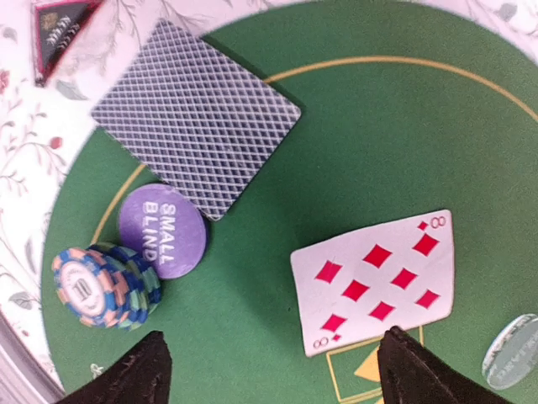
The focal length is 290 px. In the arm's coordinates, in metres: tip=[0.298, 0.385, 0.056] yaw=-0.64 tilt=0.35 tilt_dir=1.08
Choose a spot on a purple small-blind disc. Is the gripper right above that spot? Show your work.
Purple small-blind disc: at (161, 225)
Spot straight below the gripper: (277, 301)
Offset right in the picture ≈ -0.054 m
Offset up in the picture ≈ 0.039 m
Picture right, in the arm's axes = (cos(yaw), sin(yaw)) = (cos(-0.64), sin(-0.64)) = (0.802, -0.597)
Picture up, in the arm's axes = (-sin(yaw), cos(yaw)) = (0.597, 0.802)
Move = offset right × picture right + offset up × picture up = -0.054 × (0.802, -0.597) + 0.039 × (0.597, 0.802) = (-0.020, 0.064) m
New position = tip + move = (0.298, 0.385) + (-0.020, 0.064) = (0.278, 0.449) m
Distance to move = √((-0.020)² + 0.064²) = 0.067 m
Lined up (within 0.02 m)? 0.067 ≥ 0.02, so no
